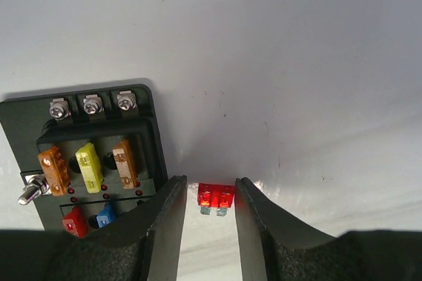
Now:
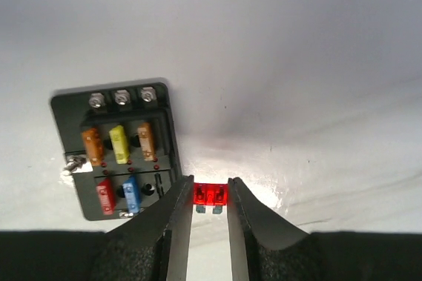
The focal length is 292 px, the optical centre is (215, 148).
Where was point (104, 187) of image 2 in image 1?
[72, 221]
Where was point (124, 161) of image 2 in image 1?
[97, 189]
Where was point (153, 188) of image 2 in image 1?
hidden
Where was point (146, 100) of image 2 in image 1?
[123, 108]
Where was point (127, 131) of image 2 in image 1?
[100, 150]
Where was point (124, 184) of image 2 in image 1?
[99, 217]
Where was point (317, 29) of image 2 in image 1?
[343, 17]
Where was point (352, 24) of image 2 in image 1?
[386, 12]
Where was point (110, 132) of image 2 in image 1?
[77, 154]
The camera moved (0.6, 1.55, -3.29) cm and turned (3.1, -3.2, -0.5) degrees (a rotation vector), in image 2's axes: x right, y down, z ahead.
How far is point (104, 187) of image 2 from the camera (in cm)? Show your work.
Match in image 1: (72, 221)
Lens distortion: small
Corrected for the turn = (72, 221) rotated by (-3.1, 3.2, 0.5) degrees = (89, 235)
Parallax in y = 235 − 187 = 48 px
Pixels from centre = 235 − 148 = 87 px
Depth = (focal length × move down − pixels from centre × move ahead) / parallax = (292 × 1.55 − 87 × (-3.29)) / 48 = (452.6 − (-286.23)) / 48 = 738.83 / 48 = 15.4 cm
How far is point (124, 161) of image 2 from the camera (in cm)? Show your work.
Match in image 1: (97, 189)
Lens distortion: small
Corrected for the turn = (97, 189) rotated by (-3.1, 3.2, 0.5) degrees = (114, 203)
Parallax in y = 203 − 161 = 42 px
Pixels from centre = 203 − 148 = 55 px
Depth = (focal length × move down − pixels from centre × move ahead) / parallax = (292 × 1.55 − 55 × (-3.29)) / 42 = (452.6 − (-180.95)) / 42 = 633.55 / 42 = 15.1 cm
